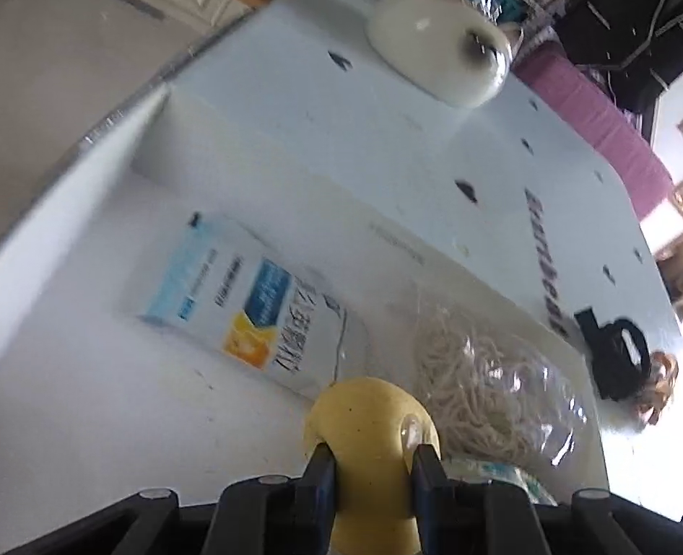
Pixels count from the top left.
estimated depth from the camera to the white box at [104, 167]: 7.5 in.
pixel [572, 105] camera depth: 65.0 in.
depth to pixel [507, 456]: 9.5 in.
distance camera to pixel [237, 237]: 9.7 in.
